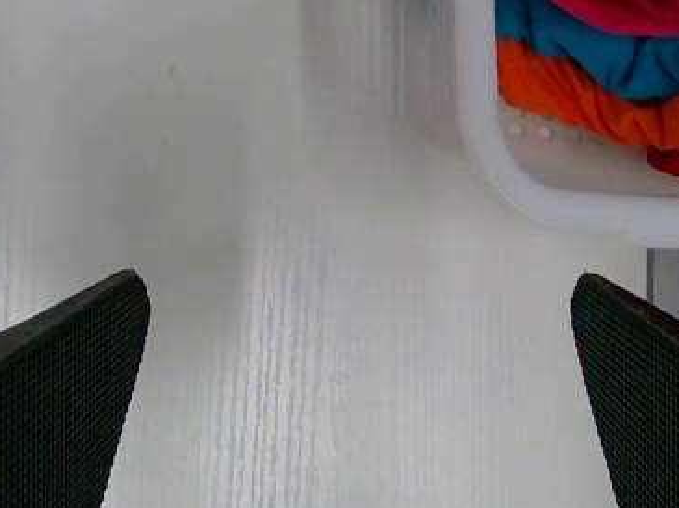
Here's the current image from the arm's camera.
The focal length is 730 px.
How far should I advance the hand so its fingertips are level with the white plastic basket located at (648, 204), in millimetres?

72 millimetres

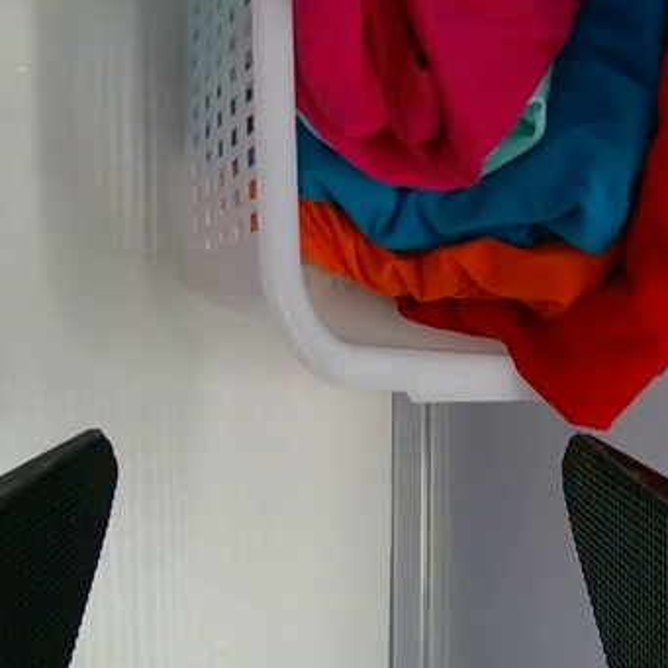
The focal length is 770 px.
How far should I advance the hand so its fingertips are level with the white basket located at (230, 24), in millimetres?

169 millimetres

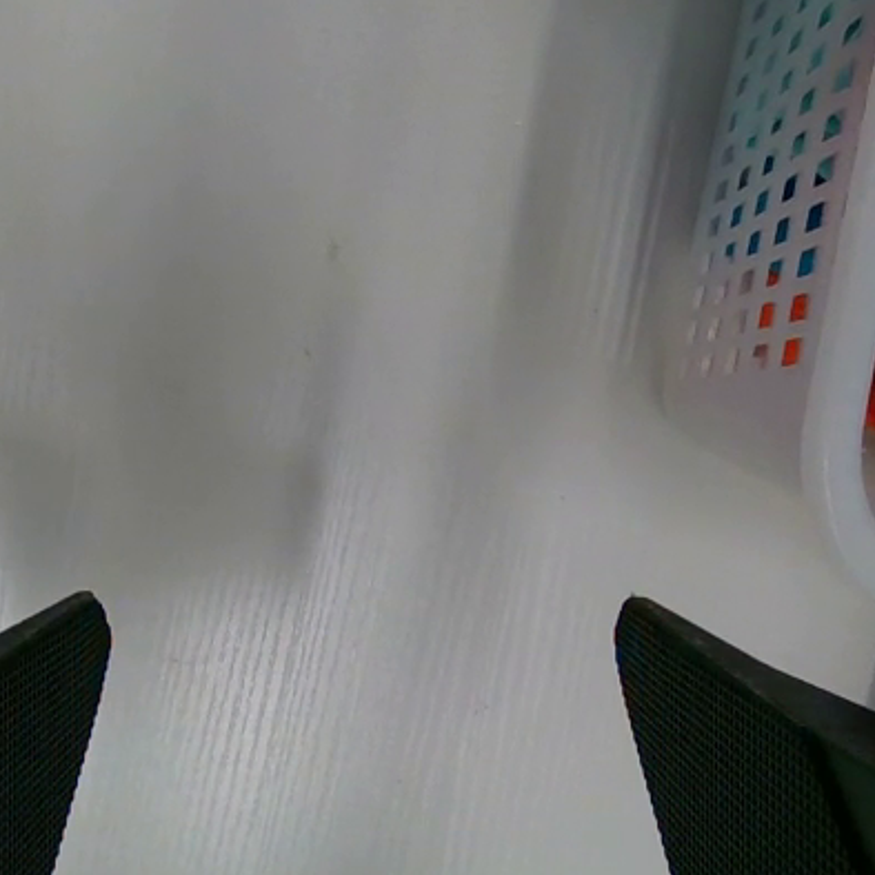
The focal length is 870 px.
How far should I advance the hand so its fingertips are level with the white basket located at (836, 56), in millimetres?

125 millimetres

